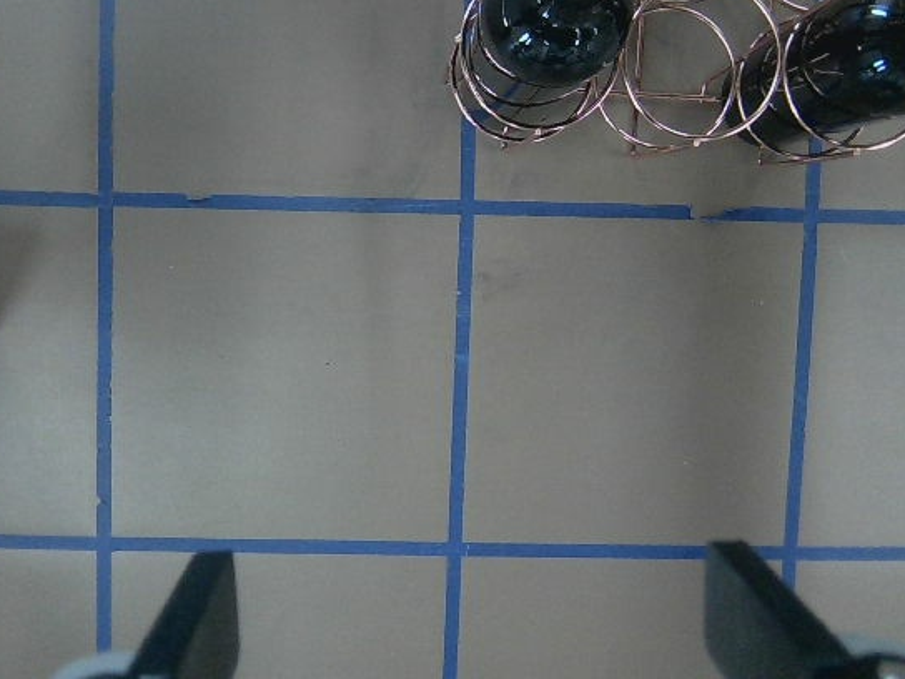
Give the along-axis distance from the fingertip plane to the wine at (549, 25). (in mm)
199 mm
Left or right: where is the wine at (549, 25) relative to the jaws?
right
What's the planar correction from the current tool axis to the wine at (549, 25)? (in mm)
right by 51 mm and up by 154 mm
